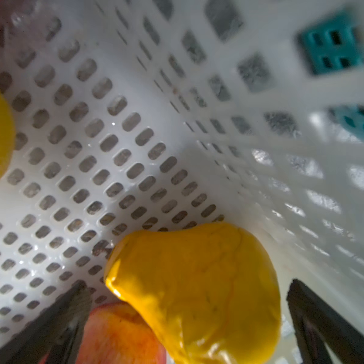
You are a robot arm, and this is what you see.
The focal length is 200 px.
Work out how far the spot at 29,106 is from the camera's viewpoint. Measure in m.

0.099m

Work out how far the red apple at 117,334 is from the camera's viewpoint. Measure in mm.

108mm

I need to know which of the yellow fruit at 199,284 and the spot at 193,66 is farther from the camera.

the yellow fruit at 199,284

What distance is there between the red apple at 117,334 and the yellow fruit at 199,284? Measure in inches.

2.3in

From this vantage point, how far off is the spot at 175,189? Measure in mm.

121mm

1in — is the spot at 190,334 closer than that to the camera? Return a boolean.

false

